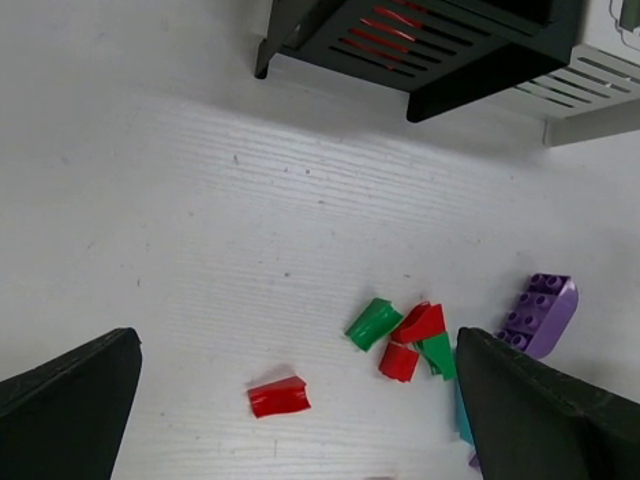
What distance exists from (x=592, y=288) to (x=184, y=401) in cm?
30.9

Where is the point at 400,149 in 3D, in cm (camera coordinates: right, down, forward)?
(5.1, -5.8, 34.7)

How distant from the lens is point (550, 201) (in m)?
0.389

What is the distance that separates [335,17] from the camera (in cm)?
24.4

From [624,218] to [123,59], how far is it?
370 millimetres

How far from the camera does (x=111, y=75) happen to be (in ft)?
0.948

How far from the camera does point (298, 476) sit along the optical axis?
32.6cm

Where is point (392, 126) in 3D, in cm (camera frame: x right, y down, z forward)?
(4.6, -7.2, 34.5)

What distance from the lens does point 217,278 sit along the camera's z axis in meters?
0.308

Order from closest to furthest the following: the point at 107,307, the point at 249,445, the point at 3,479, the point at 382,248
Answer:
the point at 3,479, the point at 107,307, the point at 249,445, the point at 382,248

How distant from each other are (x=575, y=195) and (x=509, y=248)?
6.9 cm

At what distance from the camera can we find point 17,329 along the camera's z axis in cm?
27.3

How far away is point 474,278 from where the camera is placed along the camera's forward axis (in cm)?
36.8

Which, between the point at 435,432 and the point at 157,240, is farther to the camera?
the point at 435,432

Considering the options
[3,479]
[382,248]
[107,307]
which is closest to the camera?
[3,479]

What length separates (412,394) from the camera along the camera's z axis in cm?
35.3

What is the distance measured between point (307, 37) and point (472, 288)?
197 mm

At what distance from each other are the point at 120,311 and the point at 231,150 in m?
0.110

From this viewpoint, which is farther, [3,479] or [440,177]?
[440,177]

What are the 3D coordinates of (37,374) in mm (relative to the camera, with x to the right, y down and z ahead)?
(-57, 27, 106)

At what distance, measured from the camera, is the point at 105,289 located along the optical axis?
288 mm

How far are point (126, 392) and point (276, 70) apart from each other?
9.04 inches
